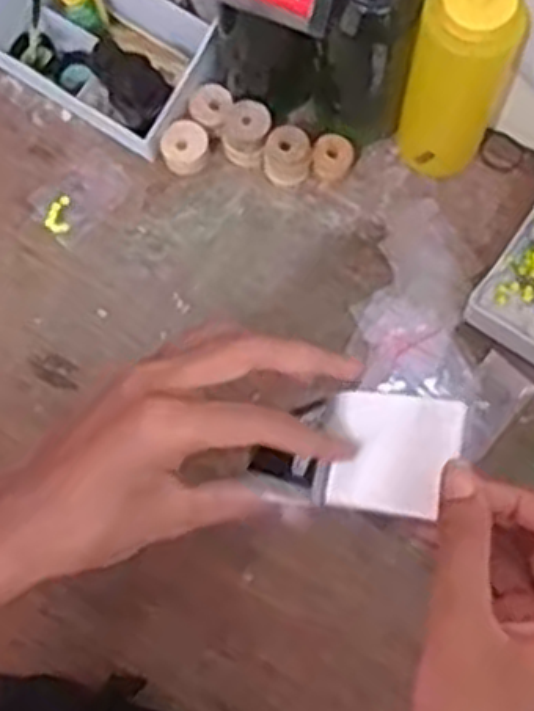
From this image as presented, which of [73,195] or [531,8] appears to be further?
[73,195]

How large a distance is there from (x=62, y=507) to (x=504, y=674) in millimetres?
181

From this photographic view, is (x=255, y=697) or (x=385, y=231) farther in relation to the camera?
(x=385, y=231)

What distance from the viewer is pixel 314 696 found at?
67.3 cm

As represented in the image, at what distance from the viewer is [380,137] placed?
0.762 meters

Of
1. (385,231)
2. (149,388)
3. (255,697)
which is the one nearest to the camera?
(149,388)

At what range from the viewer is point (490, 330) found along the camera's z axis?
0.725m

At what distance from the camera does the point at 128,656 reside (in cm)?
68.6

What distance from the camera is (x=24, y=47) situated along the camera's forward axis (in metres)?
0.778

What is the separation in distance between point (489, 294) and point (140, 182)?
259mm

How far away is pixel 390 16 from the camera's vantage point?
2.022 ft

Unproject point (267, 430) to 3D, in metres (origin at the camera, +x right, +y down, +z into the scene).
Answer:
(0.000, 0.031, 0.449)

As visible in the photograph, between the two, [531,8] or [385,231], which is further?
[385,231]

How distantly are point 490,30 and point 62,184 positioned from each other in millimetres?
329

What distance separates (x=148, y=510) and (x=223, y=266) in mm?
330

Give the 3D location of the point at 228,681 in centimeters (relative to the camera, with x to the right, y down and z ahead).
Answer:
(-2.4, 20.1, 68.0)

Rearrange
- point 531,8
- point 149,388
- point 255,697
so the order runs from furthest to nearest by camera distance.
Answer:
1. point 255,697
2. point 531,8
3. point 149,388

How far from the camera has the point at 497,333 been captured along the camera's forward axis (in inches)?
28.50

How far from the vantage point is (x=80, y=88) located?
30.47 inches

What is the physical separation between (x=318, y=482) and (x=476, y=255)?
0.318 meters

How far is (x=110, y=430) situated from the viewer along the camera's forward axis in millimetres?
435

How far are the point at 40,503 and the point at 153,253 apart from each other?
34.5cm

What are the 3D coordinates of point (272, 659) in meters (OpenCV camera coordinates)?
(0.003, 0.189, 0.682)
